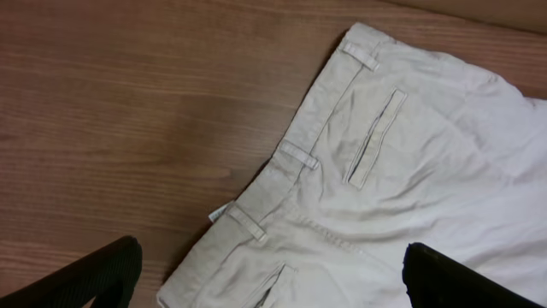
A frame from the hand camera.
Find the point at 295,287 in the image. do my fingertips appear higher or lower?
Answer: higher
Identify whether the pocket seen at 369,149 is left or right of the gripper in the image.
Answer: right
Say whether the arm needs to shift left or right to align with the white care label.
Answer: left
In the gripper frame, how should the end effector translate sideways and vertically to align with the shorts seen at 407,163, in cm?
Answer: 17.6 cm right, 10.0 cm down
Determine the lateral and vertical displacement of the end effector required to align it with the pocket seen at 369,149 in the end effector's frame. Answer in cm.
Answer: 12.4 cm right, 8.1 cm down
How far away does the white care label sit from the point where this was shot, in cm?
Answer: 34.1 cm
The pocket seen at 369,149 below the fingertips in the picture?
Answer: no
